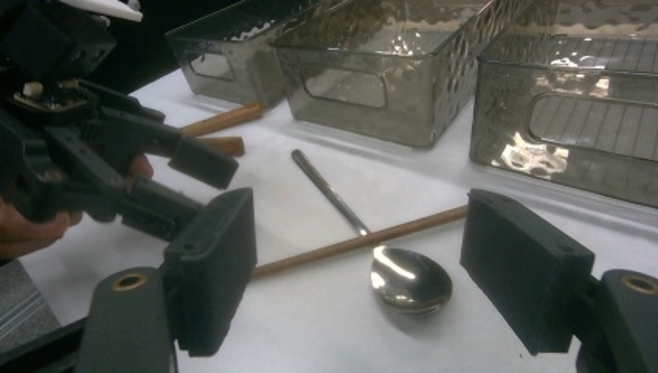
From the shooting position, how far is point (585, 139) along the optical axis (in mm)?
187

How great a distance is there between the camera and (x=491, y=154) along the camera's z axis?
8.98 inches

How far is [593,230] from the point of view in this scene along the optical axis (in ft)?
0.611

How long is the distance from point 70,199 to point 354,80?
196 millimetres

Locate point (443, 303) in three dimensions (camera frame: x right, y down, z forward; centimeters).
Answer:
(5.3, 5.5, 15.7)

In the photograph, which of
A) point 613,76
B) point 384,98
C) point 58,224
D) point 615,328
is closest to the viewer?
point 615,328

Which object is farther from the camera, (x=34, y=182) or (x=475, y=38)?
(x=475, y=38)

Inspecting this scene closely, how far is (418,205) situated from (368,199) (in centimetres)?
3.4

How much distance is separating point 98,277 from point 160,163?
0.426ft

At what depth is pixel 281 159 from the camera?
295 mm

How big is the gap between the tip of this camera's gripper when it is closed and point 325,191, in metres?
0.138

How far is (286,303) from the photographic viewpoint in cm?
18.7

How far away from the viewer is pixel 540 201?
209 mm

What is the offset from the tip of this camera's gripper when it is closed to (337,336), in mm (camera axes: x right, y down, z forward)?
(-4, 68, 55)

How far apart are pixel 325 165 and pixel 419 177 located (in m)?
0.077

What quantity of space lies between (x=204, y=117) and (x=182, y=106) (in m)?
0.056

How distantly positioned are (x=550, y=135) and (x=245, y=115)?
0.270 m

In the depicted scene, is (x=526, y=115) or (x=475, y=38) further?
(x=475, y=38)

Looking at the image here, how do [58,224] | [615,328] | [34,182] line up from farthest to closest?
[58,224] > [34,182] > [615,328]

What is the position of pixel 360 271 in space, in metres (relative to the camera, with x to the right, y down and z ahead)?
(0.019, 0.049, 0.194)

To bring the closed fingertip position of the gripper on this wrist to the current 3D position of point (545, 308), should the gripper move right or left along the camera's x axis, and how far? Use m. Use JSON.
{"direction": "right", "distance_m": 0.036}

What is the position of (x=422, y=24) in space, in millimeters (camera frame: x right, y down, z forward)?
(129, -222, 459)

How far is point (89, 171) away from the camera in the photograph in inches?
5.80

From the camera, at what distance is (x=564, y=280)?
0.066 metres

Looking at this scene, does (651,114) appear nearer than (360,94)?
Yes

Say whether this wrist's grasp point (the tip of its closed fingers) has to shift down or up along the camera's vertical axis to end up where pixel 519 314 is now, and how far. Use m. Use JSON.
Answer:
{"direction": "down", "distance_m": 0.023}

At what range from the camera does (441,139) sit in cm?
27.5
